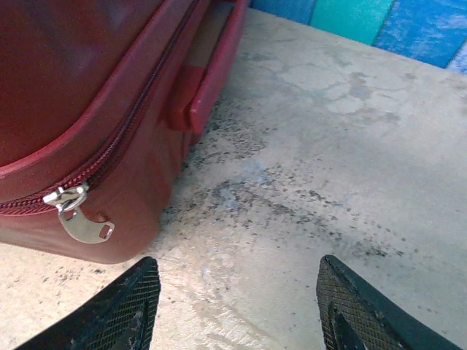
Prompt: Across and up/down, how far is the red zipper from where the TCP is pointing?
Response: Left 0.057 m, then up 0.022 m.

Prompt: Please state the horizontal and vertical adjustment that aligns the gripper's axis with the luggage at (106, 113).
Response: Left 0.051 m, then up 0.043 m.

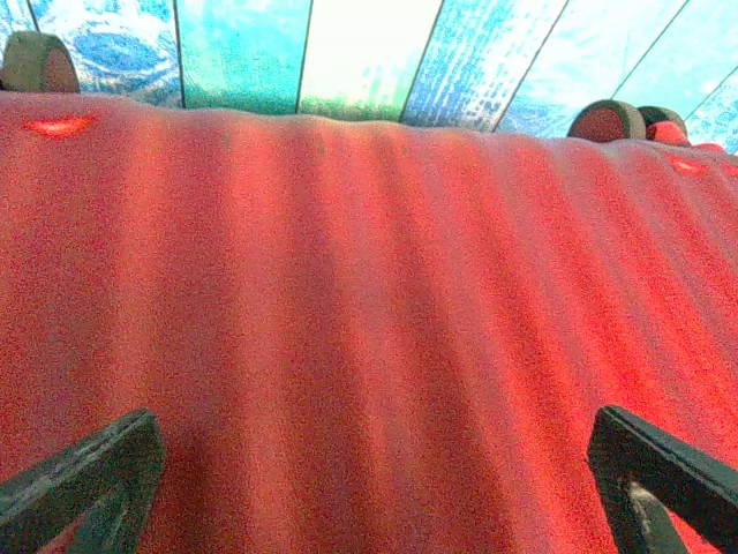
Prompt: Across and up/down, how far is the small wheel at (605, 120) from where the TCP is pointing?
Response: Right 0.142 m, then up 0.034 m.

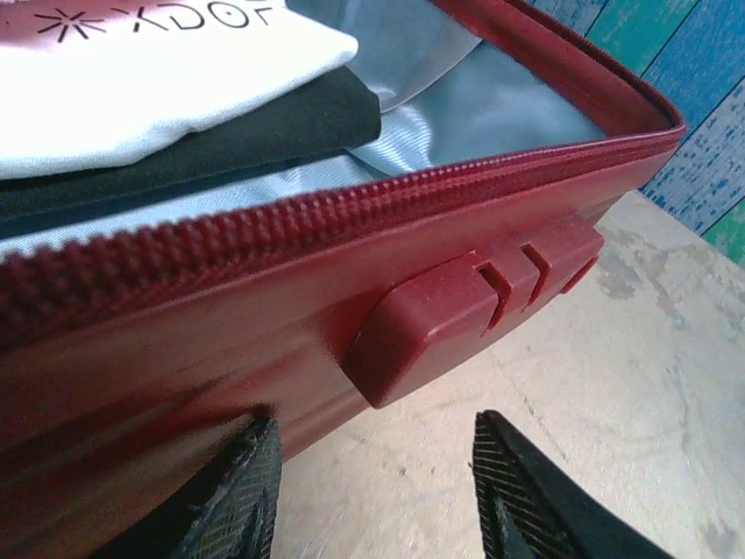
Prompt: Across and up/down, how far is the zipper at (78, 285) from where the TCP is pointing?
Response: Left 0.026 m, then up 0.055 m.

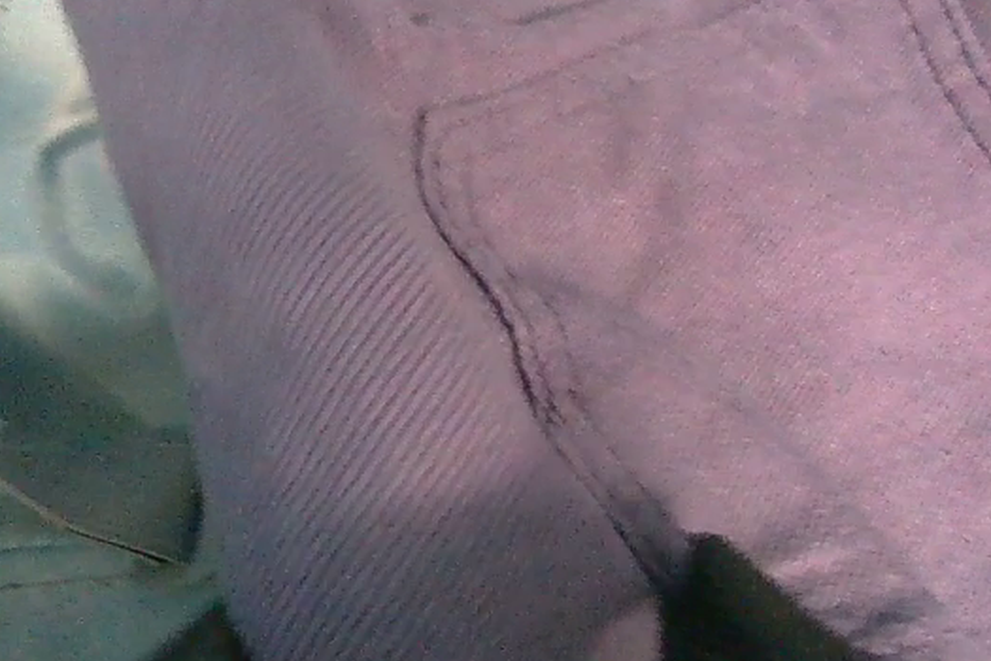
Prompt: Across and up/down, how far is the purple garment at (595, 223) from where the TCP is pointing?
Response: Right 0.016 m, then up 0.031 m.

